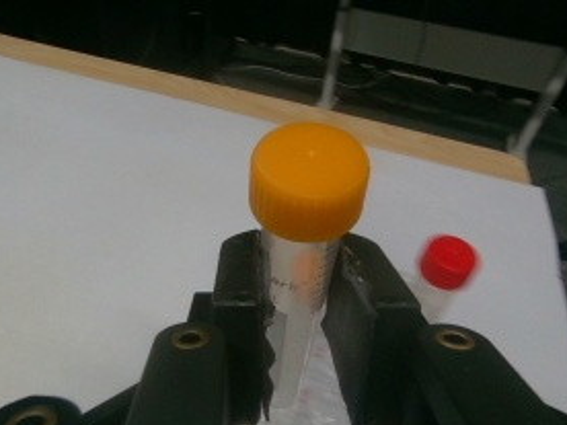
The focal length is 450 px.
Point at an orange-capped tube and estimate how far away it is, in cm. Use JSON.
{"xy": [309, 163], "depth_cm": 6.1}
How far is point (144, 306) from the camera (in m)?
0.301
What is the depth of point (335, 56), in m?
1.657
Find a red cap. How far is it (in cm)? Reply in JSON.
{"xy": [446, 261], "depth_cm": 16.8}
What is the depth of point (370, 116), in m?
1.804
